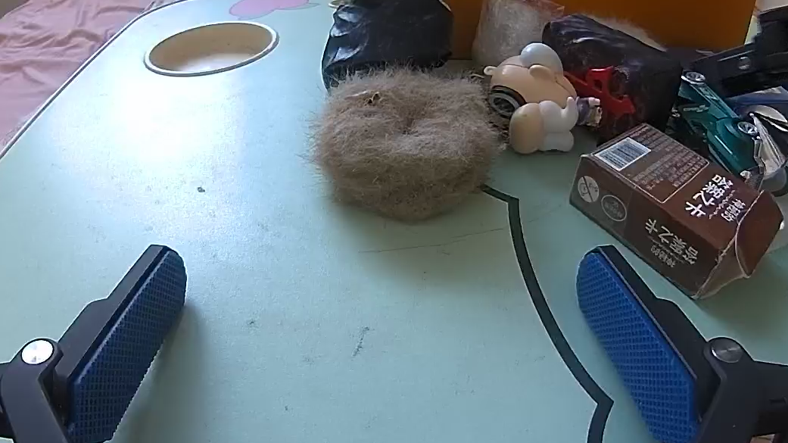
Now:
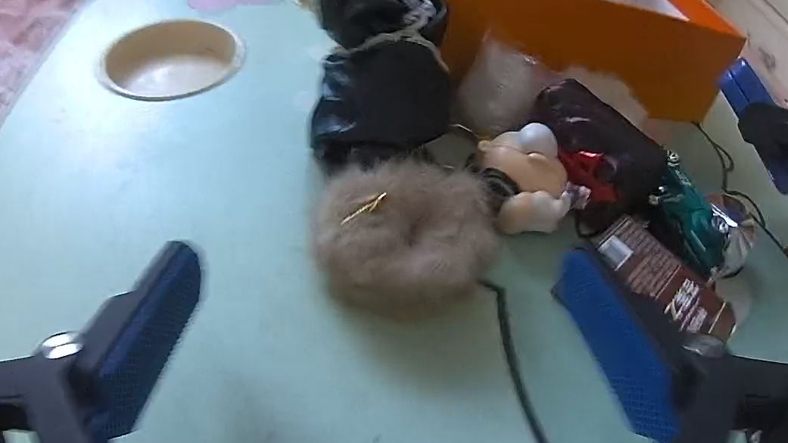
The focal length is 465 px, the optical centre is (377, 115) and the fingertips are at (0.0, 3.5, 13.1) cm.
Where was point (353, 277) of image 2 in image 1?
[346, 161]
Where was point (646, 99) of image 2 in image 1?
[664, 40]
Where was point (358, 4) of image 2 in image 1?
out of view
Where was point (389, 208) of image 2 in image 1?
[384, 103]
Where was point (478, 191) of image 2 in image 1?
[476, 92]
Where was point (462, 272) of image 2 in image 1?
[455, 149]
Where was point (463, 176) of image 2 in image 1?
[461, 82]
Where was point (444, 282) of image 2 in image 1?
[436, 158]
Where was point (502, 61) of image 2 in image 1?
[507, 6]
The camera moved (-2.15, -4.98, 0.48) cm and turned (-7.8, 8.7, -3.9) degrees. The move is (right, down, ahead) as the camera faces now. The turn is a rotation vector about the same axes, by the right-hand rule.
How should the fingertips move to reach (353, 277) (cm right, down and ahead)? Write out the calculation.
Same point in image 1: (346, 161)
Lens distortion: small
Without the rotation = (346, 161) rotated by (7.8, -8.7, 3.9) degrees = (273, 93)
Disparity in y = 93 - 277 = -184 px
Pixels from centre = 93 - 115 = -22 px
Depth = (focal length * move down - pixels from centre * move ahead) / disparity = (465 * (-4.98) - (-22) * 0.48) / (-184) = (-2315.7 - (-10.56)) / (-184) = -2305.14 / (-184) = 12.5 cm
Right of the camera: about -0.7 cm
Down from the camera: about 4.6 cm
From the fingertips = (right, down, depth) - fingertips = (-0.7, 4.6, 12.5) - (0.0, 3.5, 13.1) = (-0.7, 1.1, -0.6) cm
Is that point where the fingertips would close? yes
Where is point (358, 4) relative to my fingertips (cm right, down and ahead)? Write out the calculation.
Same point in image 1: out of view, so can't triangulate
Estimated depth: about 15.3 cm
Right of the camera = (x - centre x) * depth / focal length = (358 - 377) * 15.3 / 465 = -0.6 cm
Down from the camera = (y - centre y) * depth / focal length = (4 - 115) * 15.3 / 465 = -3.7 cm
From the fingertips = (right, down, depth) - fingertips = (-0.6, -3.7, 15.3) - (0.0, 3.5, 13.1) = (-0.6, -7.2, 2.2) cm
Is that point where the fingertips would close? no
